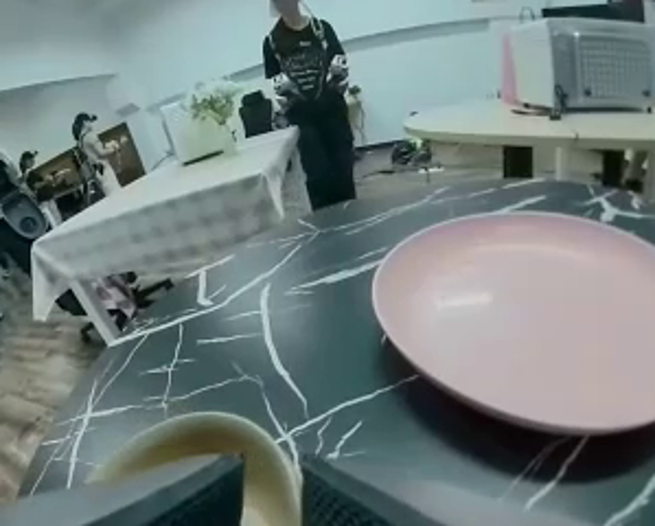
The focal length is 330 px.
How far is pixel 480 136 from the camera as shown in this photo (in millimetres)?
768

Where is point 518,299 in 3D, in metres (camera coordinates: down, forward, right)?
(0.026, 0.259, 0.156)

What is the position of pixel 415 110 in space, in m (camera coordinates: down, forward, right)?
(-1.919, 4.100, 1.136)

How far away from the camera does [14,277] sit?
11.266 ft

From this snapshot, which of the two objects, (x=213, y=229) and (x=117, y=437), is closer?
(x=117, y=437)

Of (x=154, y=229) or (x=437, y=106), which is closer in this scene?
(x=154, y=229)

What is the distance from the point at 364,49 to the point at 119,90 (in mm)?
3661

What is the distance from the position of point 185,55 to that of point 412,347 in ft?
17.007

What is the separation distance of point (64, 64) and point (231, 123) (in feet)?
13.479

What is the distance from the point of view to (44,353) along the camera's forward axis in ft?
5.246

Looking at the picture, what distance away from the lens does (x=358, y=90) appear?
409.7 centimetres

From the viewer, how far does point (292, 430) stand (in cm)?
19.2

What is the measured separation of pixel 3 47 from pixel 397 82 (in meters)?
4.691

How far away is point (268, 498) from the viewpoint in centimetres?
13.1

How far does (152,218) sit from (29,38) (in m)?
4.426

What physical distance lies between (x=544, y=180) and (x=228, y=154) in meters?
1.111

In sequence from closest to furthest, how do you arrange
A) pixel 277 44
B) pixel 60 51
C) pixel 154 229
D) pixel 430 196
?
1. pixel 430 196
2. pixel 154 229
3. pixel 277 44
4. pixel 60 51

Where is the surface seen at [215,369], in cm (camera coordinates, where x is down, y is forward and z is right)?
(8.8, 25.4, -9.1)

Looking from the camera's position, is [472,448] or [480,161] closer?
[472,448]

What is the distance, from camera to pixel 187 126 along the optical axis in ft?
4.134

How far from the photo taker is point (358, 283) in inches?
13.16

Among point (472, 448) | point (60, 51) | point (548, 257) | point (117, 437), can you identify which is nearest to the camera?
point (472, 448)

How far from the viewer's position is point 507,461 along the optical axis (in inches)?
5.99
